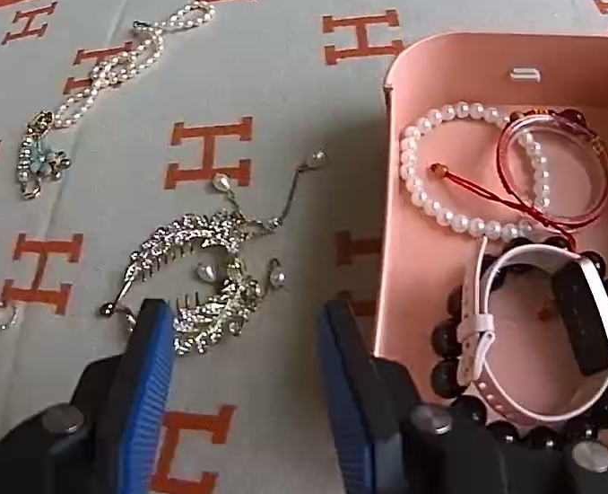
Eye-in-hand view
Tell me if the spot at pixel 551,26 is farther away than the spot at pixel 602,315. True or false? True
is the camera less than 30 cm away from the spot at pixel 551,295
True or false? True
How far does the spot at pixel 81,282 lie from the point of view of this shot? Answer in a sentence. That's 25.4 cm.
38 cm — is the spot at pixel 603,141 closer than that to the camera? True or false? True
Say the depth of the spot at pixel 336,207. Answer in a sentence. The depth is 25.0 cm.
